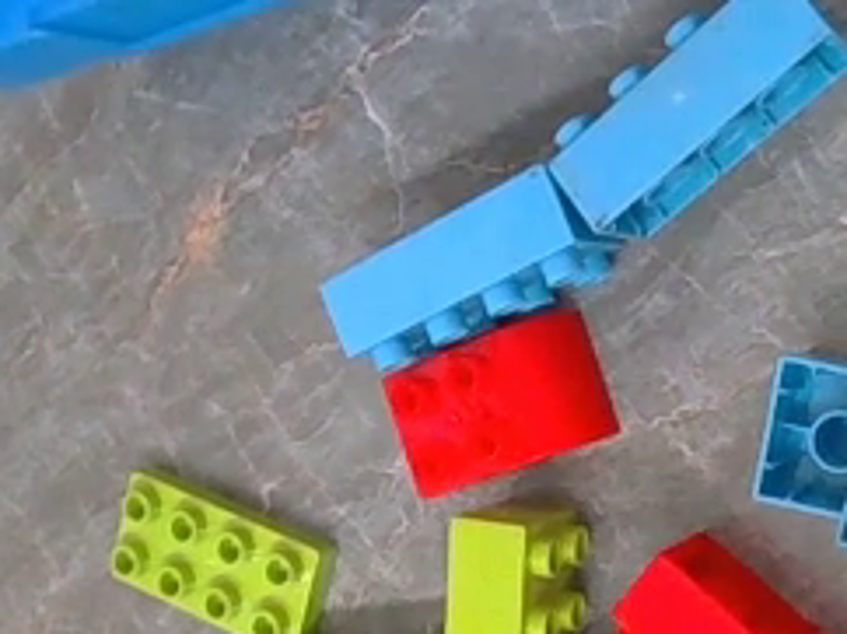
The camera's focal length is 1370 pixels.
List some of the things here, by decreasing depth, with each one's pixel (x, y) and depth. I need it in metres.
red toy brick: [530, 390]; 0.318 m
blue toy brick: [509, 250]; 0.302 m

